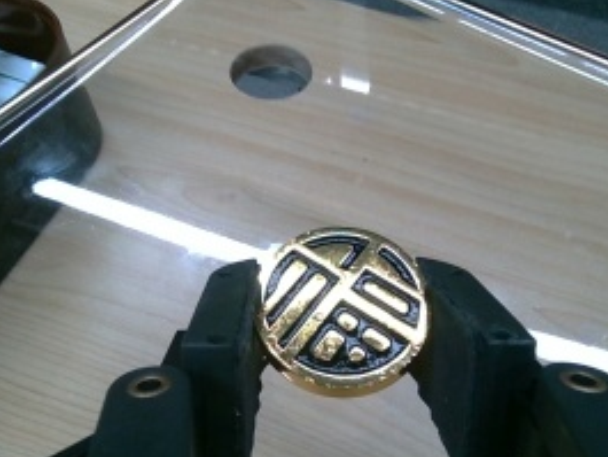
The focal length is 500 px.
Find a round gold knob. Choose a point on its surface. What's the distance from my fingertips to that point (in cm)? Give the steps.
Where the fingertips would meet: at (334, 290), depth ~ 11.2 cm
Round gold knob: at (340, 324), depth ~ 8.4 cm
Ahead = object depth - fingertip depth = 8.4 - 11.2 = -2.8 cm
Right of the fingertips ~ -0.1 cm
Down from the fingertips ~ 0.4 cm
Straight-line distance = sqrt(ahead**2 + right**2 + down**2) = sqrt((-2.8)**2 + (-0.1)**2 + 0.4**2) = 2.8 cm
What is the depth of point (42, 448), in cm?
19.4
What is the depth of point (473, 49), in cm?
31.9
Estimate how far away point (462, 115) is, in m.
0.288
